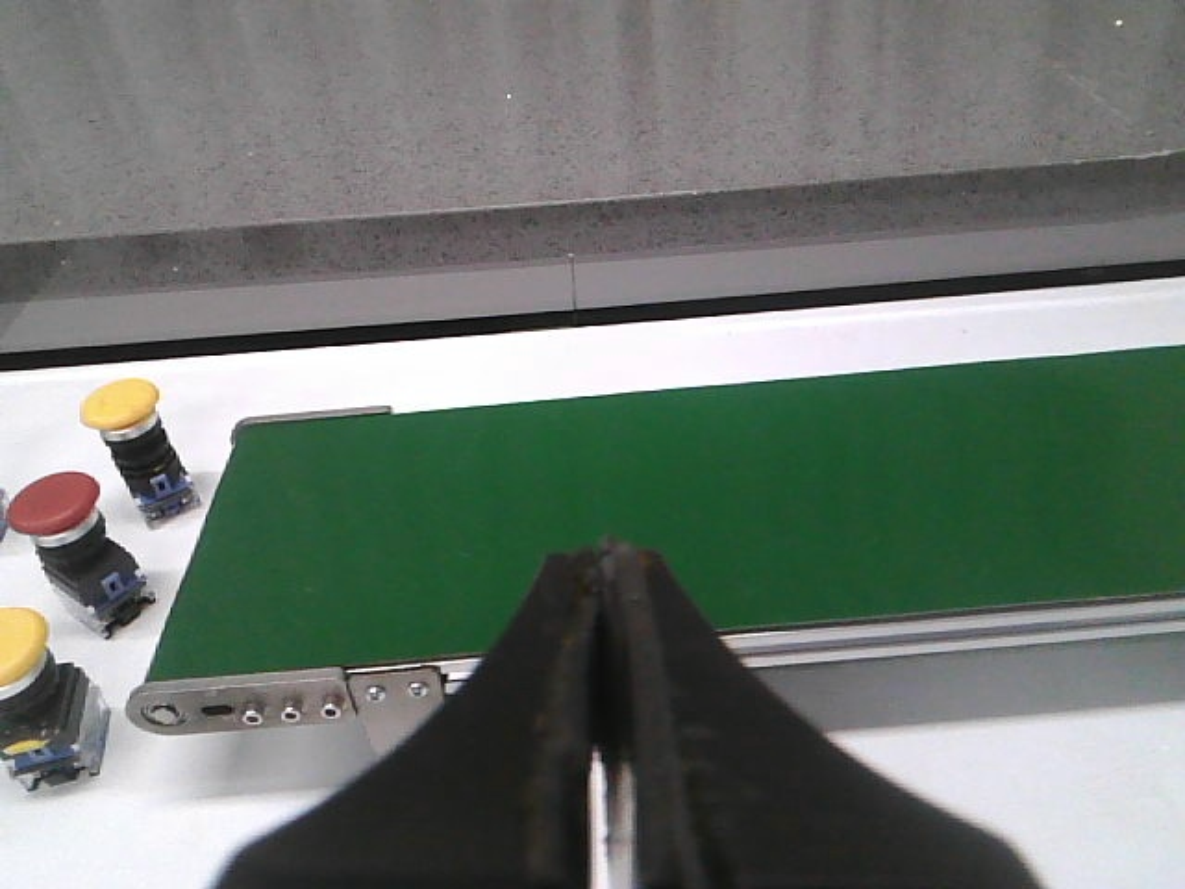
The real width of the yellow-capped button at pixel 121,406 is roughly 3.6 centimeters.
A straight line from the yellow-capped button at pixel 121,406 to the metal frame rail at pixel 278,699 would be 20.6 centimeters long.
